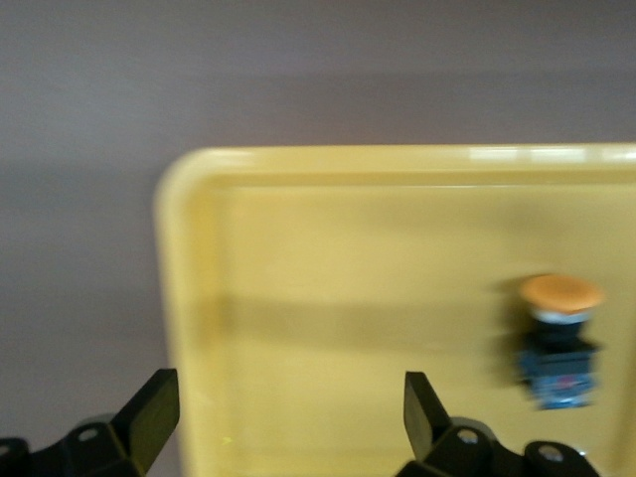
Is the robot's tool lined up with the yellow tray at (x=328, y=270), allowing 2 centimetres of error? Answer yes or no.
no
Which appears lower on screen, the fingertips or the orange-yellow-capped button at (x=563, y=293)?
the fingertips
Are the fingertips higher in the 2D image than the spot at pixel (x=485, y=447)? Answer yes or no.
yes
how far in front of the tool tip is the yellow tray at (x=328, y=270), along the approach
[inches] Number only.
3.6
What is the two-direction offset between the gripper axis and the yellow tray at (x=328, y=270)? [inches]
0.7 to the right; 1.2 up
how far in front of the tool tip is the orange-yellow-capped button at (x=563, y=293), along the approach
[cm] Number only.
7.0
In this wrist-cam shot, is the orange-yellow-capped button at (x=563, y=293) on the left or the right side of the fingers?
right
